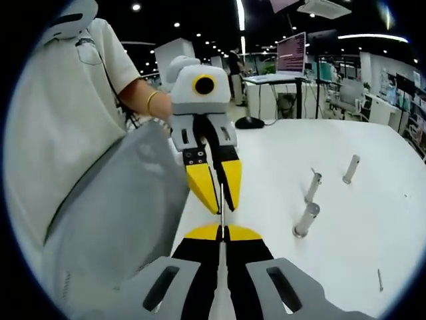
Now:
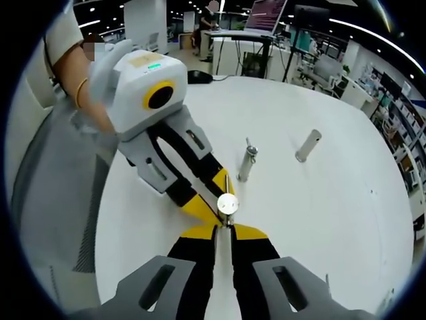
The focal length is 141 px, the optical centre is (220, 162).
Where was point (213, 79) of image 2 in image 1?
[265, 124]
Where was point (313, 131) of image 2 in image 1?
[354, 156]
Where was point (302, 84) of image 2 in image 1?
[333, 115]
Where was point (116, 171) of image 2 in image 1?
[193, 201]
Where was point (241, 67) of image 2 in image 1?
[277, 108]
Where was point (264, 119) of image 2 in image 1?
[314, 154]
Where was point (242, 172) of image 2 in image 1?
[310, 195]
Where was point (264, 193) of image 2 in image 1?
[326, 210]
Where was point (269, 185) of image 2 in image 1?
[328, 204]
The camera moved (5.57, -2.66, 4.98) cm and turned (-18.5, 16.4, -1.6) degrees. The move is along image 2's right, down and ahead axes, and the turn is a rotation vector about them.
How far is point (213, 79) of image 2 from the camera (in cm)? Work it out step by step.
Same point in image 1: (265, 124)
Lens distortion: too large to triangulate
Estimated depth ≈ 40.1 cm
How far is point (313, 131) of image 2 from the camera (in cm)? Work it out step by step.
Same point in image 1: (354, 156)
Lens distortion: too large to triangulate
Estimated depth ≈ 18.7 cm
